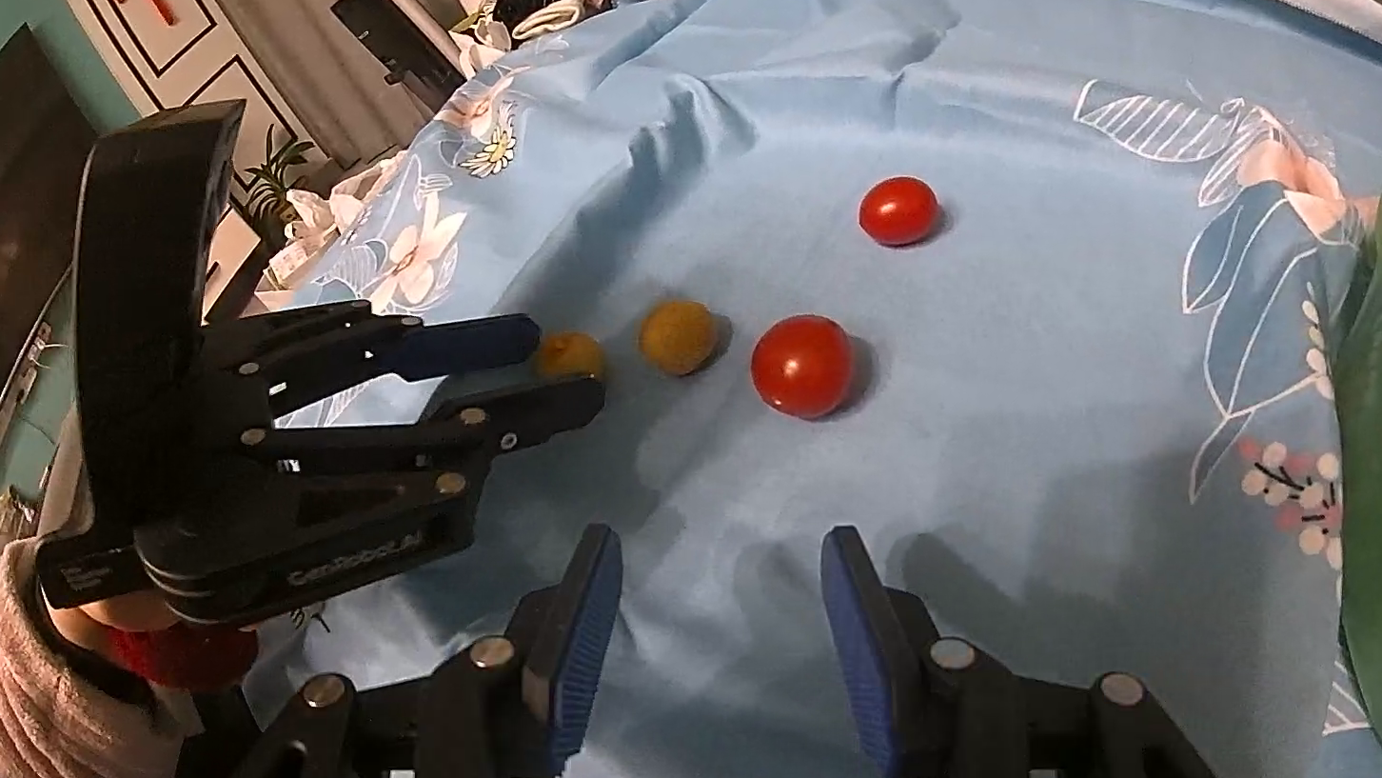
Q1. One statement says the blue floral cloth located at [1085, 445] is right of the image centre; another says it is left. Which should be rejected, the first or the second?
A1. the second

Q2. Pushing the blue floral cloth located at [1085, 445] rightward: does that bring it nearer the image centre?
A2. no

